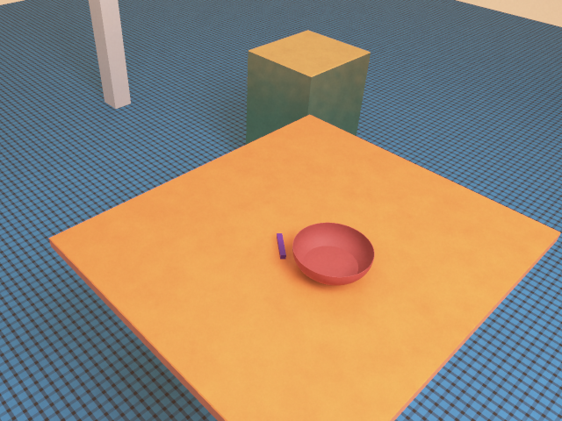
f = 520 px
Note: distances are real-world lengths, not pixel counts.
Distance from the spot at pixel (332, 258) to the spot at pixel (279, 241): 5 inches
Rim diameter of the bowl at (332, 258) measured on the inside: 7 inches
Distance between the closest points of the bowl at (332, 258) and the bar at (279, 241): 1 inch
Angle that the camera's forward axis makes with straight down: 52 deg
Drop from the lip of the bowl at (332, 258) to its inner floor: 2 inches
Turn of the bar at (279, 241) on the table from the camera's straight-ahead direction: 9 deg
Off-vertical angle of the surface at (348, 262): 90 deg
